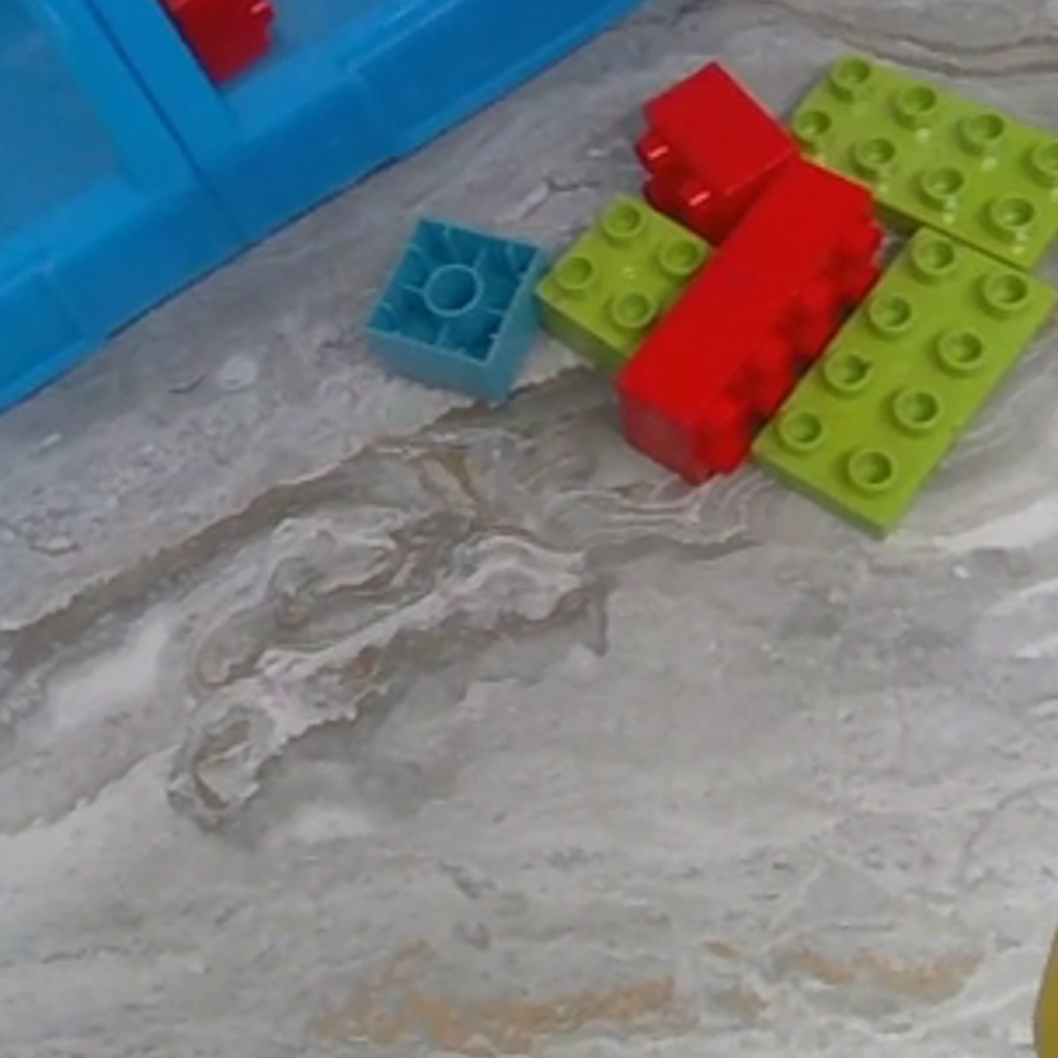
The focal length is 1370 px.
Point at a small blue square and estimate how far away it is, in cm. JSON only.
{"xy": [454, 301], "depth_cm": 31.5}
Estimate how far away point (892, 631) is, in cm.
27.1
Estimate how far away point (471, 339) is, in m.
0.313
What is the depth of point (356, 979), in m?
0.275
